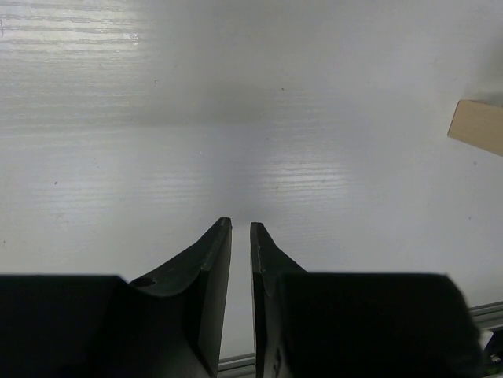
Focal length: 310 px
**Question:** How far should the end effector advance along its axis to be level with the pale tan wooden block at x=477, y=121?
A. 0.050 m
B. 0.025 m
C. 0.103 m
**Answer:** C

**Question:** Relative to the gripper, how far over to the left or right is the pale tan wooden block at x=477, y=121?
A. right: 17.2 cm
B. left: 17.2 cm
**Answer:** A

